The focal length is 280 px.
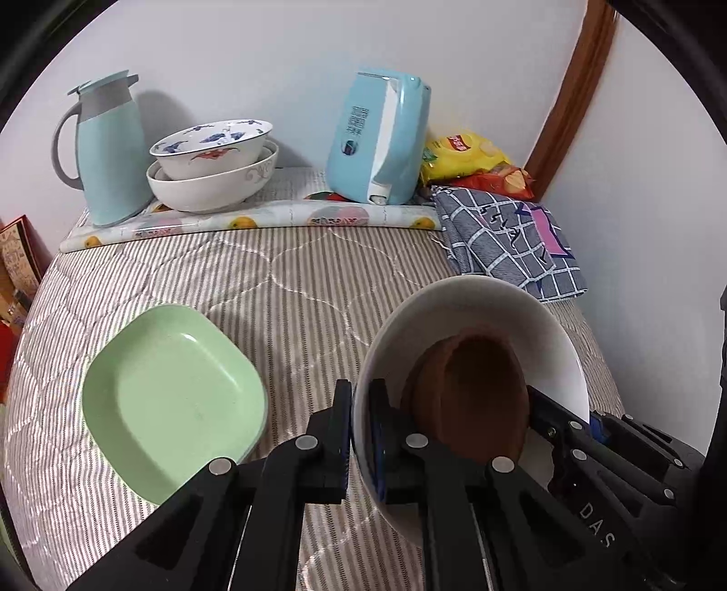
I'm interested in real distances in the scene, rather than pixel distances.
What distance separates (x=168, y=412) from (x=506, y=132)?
737mm

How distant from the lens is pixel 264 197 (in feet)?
1.232

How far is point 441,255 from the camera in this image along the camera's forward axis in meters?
0.370

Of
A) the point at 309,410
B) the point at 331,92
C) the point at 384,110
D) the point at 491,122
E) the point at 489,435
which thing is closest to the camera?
the point at 489,435

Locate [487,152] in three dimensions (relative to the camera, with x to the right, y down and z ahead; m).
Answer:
(0.226, -0.287, 0.393)

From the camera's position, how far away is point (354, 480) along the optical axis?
0.194 meters

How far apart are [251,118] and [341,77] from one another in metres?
0.165

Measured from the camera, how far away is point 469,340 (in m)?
0.117

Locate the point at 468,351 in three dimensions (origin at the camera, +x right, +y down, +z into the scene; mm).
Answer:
(51, 16, 123)

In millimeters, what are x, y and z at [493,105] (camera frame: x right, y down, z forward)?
(275, -432, 400)

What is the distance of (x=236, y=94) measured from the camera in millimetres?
315

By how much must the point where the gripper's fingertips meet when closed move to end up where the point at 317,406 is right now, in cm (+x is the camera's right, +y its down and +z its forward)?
(-3.4, 4.1, 9.4)

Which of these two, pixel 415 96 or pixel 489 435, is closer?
pixel 489 435

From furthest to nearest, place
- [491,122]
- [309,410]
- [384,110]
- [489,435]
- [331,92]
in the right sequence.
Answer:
[491,122] → [331,92] → [384,110] → [309,410] → [489,435]

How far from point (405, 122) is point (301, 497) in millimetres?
331

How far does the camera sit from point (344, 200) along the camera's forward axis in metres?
0.397

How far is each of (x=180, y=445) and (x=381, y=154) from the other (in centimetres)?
37.7

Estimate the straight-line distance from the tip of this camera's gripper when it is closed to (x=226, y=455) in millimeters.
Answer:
126

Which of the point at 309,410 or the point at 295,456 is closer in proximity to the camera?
the point at 295,456

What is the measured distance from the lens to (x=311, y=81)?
331 mm

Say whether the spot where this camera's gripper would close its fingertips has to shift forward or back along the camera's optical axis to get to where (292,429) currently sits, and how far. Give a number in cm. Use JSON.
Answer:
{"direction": "forward", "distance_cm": 7.8}

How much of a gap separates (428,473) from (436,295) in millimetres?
75

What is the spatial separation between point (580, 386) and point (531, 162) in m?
0.655

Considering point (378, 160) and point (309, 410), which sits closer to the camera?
point (309, 410)

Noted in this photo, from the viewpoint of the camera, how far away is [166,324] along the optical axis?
19.9cm

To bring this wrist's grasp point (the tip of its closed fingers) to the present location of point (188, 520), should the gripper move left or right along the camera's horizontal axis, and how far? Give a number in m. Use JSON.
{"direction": "left", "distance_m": 0.042}

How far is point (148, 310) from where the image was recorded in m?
0.185
